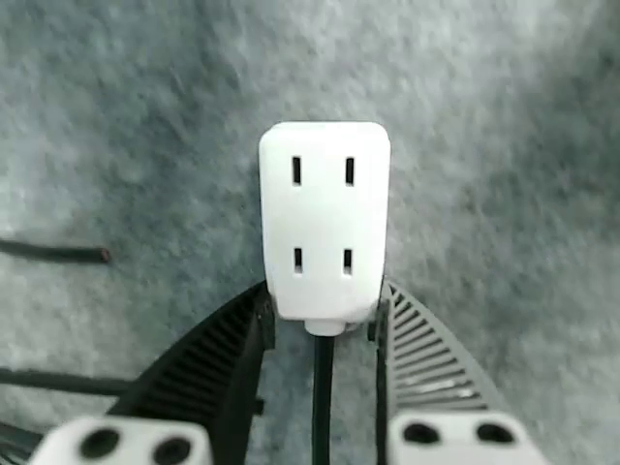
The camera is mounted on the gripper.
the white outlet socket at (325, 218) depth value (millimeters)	108
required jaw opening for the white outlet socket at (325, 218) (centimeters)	3.1
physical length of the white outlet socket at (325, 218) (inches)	2.2
